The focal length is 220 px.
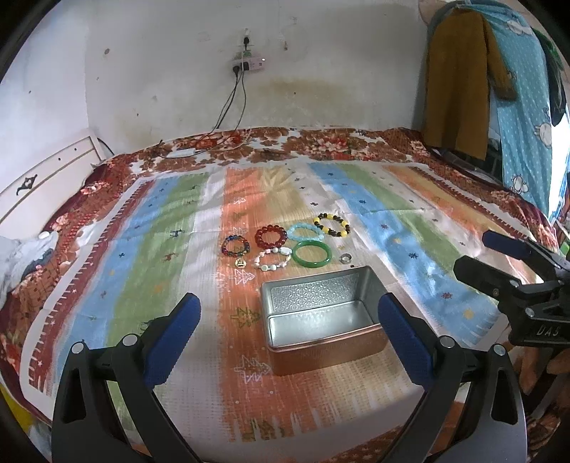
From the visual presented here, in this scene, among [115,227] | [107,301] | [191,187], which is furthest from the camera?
[191,187]

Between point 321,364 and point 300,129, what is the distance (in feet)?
3.748

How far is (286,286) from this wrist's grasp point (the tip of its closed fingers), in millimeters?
133

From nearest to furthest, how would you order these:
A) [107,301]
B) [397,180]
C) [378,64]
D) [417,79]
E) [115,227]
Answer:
1. [107,301]
2. [115,227]
3. [397,180]
4. [378,64]
5. [417,79]

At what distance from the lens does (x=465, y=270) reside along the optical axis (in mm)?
109

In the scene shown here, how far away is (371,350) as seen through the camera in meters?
0.221

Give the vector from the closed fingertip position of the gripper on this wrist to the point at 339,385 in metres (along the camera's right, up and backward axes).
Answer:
(0.057, -0.133, -0.068)

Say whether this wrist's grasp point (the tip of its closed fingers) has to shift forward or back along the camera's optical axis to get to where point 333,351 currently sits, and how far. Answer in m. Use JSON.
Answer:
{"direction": "forward", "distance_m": 0.069}

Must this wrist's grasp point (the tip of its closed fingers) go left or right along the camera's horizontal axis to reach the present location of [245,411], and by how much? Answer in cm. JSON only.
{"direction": "left", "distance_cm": 4.5}

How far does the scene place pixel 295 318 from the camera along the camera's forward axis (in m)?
0.283

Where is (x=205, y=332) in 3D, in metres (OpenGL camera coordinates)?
(-0.110, -0.128, -0.253)

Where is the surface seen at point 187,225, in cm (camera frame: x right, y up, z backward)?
(-23.4, 2.2, -47.0)

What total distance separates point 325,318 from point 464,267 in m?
0.205

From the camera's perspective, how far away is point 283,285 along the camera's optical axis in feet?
0.847

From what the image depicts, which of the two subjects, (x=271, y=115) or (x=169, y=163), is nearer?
(x=169, y=163)

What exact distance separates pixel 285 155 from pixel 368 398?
90.3cm

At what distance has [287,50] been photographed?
0.840 metres

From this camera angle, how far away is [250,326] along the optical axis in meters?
0.273

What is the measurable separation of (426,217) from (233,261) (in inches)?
20.38

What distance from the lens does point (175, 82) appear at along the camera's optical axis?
81.6 centimetres

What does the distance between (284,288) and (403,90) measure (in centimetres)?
149.0

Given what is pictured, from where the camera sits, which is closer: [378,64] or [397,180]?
[397,180]

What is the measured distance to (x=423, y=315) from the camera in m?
0.260

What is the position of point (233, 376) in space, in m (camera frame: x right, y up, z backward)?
(-0.063, -0.161, -0.207)

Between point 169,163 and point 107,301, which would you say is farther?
point 169,163

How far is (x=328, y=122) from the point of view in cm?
113.9

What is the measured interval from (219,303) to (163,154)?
37.19 inches
